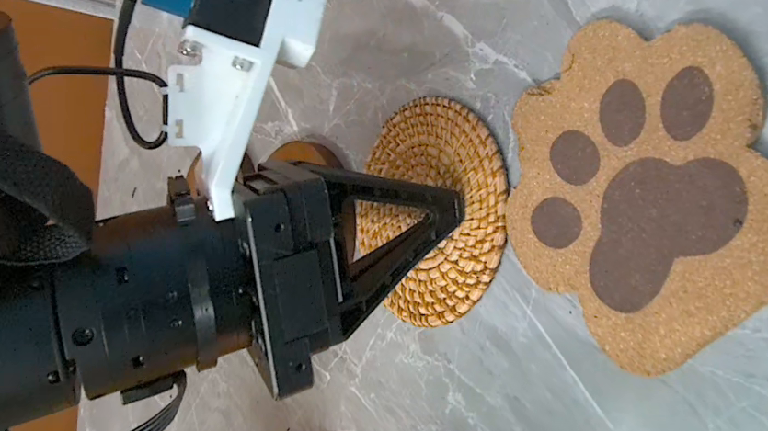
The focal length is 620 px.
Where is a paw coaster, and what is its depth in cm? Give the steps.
Pixel: (658, 221)
Opposite edges: (564, 61), (744, 319)
Size in the image = √((744 − 564)² + (319 − 61)²) = 315 px
Actual size ≈ 11.4 cm
Depth = focal length × actual size / size in the image = 620 × 11.4 / 315 = 22.4 cm
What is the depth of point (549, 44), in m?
0.277
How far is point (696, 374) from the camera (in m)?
0.215
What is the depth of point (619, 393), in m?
0.233
